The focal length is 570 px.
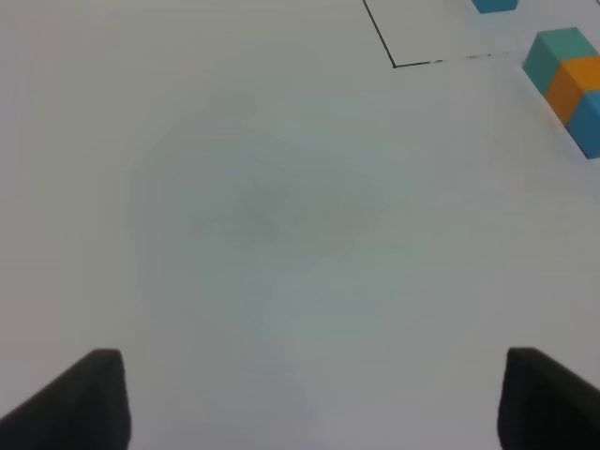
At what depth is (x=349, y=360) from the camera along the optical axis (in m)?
0.367

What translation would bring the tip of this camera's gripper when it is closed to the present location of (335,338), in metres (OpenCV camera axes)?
(0.016, 0.043, 0.252)

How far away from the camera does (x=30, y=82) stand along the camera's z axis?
1.628 ft

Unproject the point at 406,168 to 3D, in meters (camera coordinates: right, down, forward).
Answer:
(0.084, -0.050, 0.470)

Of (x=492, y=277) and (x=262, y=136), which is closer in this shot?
(x=492, y=277)

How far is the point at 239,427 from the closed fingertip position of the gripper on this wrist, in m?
0.235

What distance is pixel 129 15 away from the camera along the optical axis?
563mm

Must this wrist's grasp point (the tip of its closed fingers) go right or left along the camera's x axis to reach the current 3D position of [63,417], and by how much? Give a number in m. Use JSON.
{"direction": "left", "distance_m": 0.040}

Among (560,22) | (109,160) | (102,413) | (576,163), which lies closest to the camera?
(102,413)

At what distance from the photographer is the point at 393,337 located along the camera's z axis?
379 mm

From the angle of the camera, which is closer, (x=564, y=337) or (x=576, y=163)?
(x=564, y=337)

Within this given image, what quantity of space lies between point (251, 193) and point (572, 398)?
14.31 inches

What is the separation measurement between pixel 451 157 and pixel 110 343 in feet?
0.998

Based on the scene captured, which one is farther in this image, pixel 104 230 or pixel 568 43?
pixel 568 43

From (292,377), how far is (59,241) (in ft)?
0.627

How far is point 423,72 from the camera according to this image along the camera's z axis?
54.2 cm

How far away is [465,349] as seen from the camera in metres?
0.377

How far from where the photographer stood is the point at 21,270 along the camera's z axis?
1.274 ft

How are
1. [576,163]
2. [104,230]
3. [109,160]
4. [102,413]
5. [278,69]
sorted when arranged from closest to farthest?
[102,413] → [104,230] → [109,160] → [576,163] → [278,69]

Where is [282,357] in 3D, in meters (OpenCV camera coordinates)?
(-0.014, 0.083, 0.365)

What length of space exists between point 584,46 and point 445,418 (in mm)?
362

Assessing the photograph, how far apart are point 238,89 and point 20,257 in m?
0.230

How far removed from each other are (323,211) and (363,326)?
9.9cm

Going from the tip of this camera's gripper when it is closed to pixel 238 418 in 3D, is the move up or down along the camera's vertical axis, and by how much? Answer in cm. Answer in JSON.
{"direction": "down", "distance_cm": 8.3}

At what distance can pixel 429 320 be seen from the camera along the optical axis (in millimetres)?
389

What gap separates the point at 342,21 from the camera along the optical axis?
581mm

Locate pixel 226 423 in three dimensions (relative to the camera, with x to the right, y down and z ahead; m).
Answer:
(-0.047, 0.115, 0.339)
